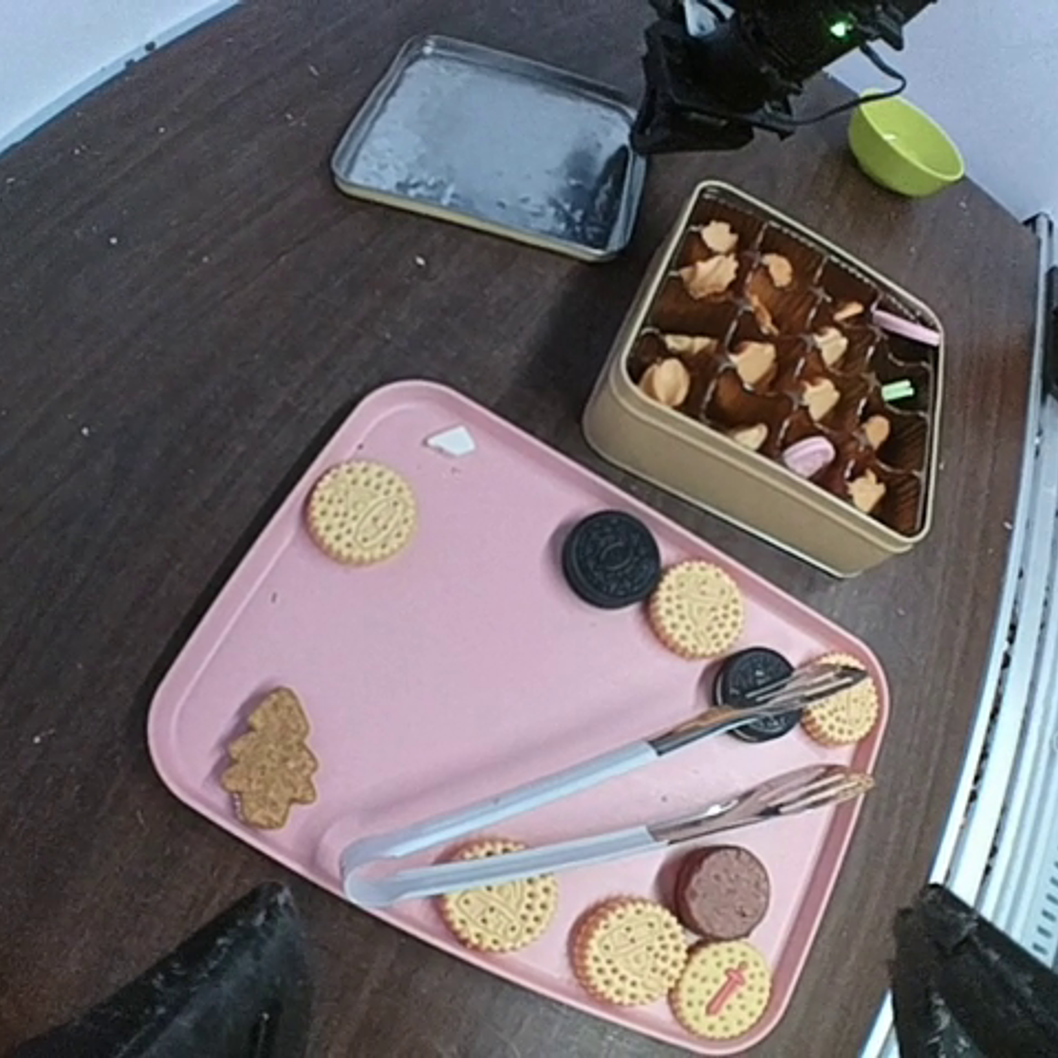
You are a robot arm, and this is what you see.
nearest pick (the shallow silvery rectangular lid, the round cookie near (x=362, y=508)) - the round cookie
range to the pink tray - 31.1 cm
breadth of the round cookie near (x=362, y=508) - 4.8 cm
